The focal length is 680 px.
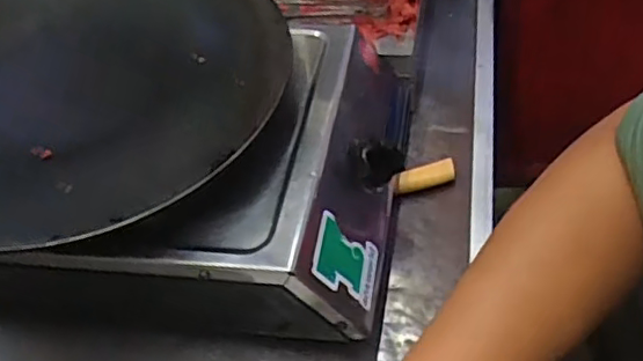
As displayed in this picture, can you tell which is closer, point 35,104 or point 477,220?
point 35,104

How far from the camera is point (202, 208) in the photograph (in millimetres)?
506

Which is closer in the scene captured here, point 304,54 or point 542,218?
point 542,218

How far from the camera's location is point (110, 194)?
18.86 inches

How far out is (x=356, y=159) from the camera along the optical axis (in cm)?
57.0

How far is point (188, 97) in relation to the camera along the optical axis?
1.780 feet

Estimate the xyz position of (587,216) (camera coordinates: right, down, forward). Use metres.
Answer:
(0.164, 0.023, 0.411)

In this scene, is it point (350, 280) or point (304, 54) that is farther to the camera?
point (304, 54)

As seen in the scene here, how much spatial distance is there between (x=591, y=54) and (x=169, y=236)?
1409 millimetres

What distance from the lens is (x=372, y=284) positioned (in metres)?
0.54

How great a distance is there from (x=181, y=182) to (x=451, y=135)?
30.8cm

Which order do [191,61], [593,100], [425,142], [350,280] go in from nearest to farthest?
[350,280], [191,61], [425,142], [593,100]

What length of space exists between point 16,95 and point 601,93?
1.59 metres

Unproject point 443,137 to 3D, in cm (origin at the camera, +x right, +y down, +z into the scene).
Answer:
(12.4, -4.4, 68.6)

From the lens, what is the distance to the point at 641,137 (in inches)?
15.89

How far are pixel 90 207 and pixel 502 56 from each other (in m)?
1.21

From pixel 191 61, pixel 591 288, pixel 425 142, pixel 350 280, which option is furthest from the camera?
pixel 425 142

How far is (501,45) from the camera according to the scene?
4.806 feet

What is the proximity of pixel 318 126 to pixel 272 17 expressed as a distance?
4.21 inches

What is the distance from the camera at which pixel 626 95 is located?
6.015 ft

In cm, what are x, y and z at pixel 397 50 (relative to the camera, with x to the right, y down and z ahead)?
(8.5, -14.4, 74.0)

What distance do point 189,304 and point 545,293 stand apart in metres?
0.26

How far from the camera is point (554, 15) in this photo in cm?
142.4
